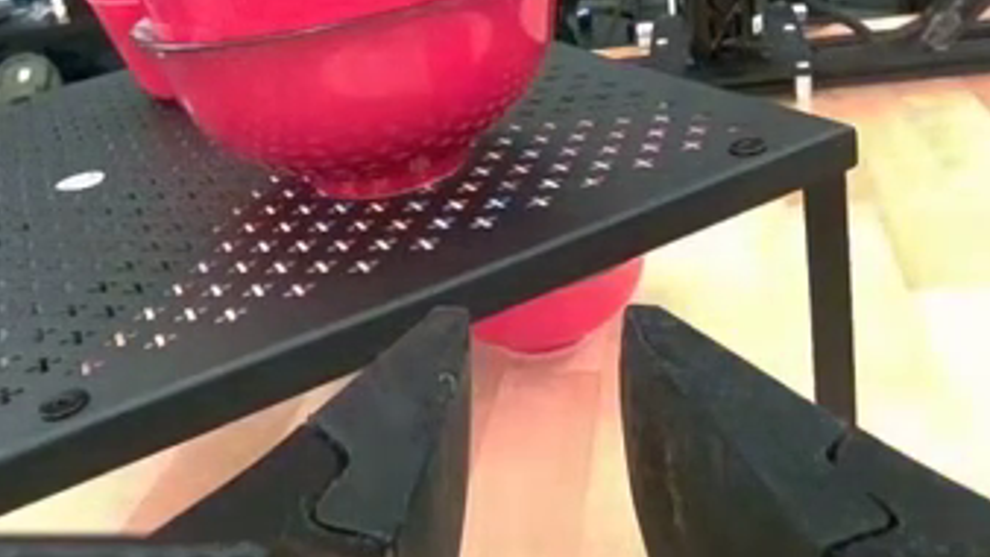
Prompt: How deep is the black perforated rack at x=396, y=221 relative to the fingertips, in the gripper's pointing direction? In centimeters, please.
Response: 13.2

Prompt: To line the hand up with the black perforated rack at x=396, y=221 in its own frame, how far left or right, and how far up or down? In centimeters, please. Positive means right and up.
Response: [-2.8, -3.8]

